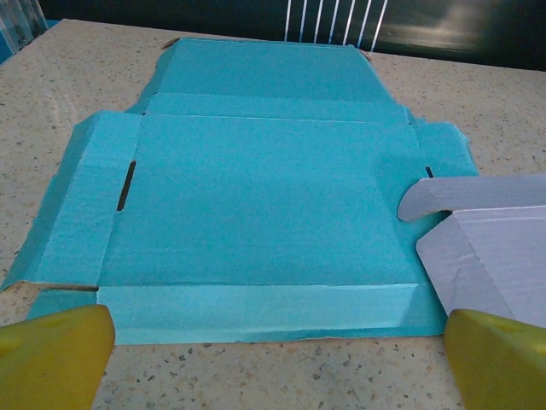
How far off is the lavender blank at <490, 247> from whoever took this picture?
0.177 meters
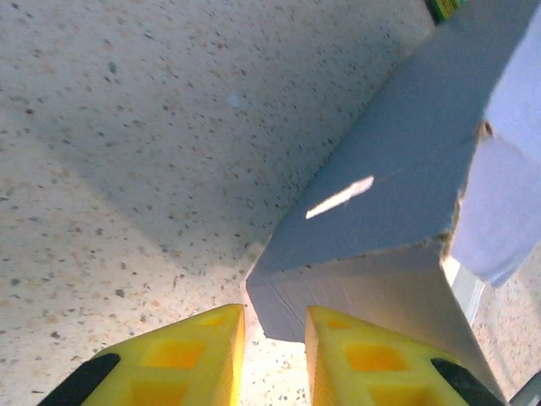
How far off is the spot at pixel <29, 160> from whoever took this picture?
0.134 meters
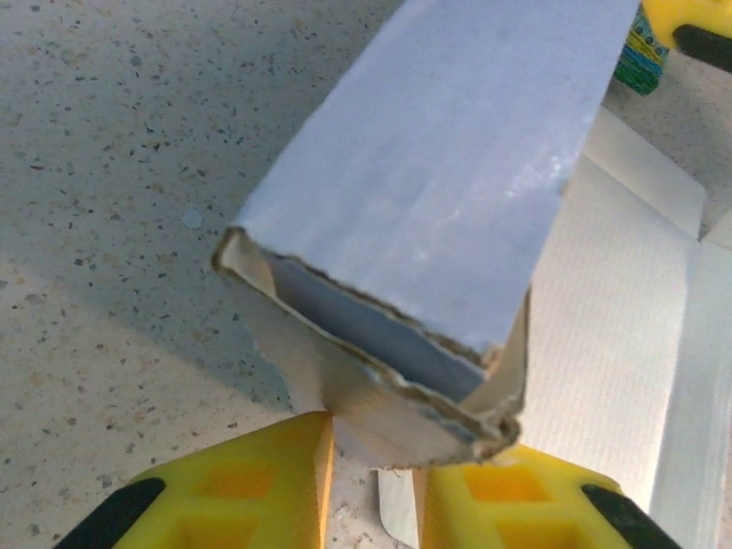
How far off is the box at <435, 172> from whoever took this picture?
0.049 meters
